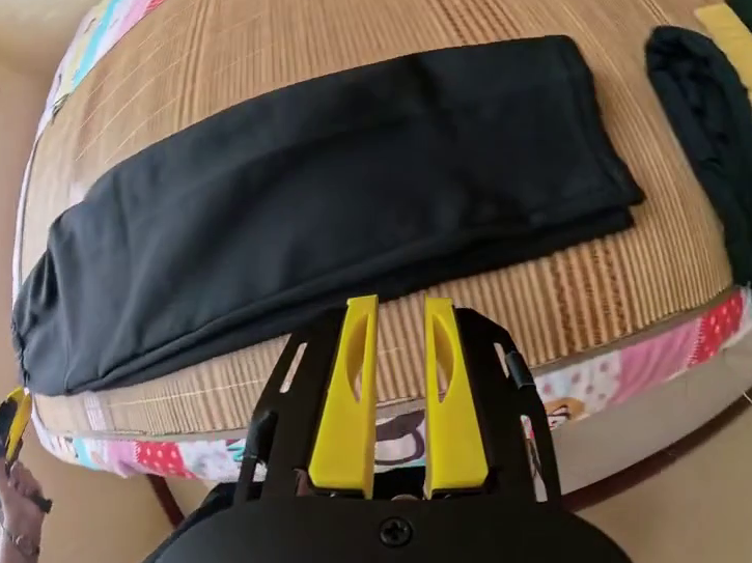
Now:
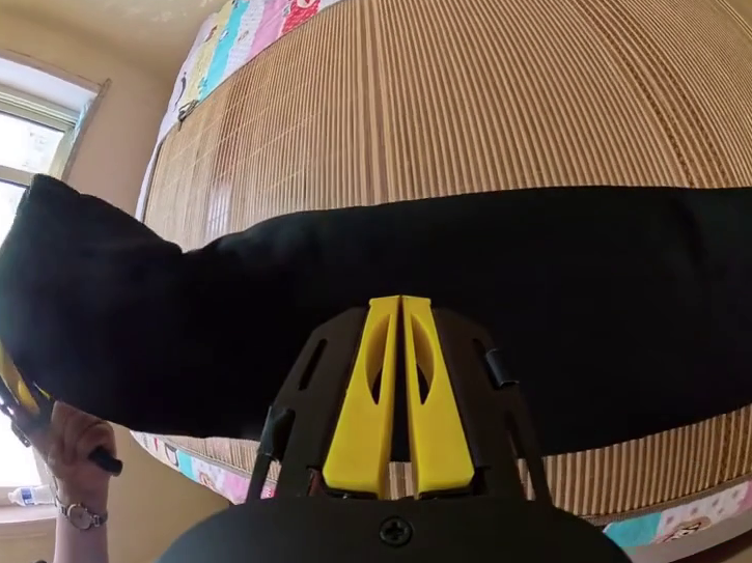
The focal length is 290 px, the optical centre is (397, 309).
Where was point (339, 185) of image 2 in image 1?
[160, 136]
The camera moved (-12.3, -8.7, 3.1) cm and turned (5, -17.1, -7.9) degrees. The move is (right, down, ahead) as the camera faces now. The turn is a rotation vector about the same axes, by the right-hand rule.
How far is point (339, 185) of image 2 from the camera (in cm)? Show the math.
Match in image 1: (160, 136)
Lens distortion: too large to triangulate
Estimated depth ≈ 35.2 cm
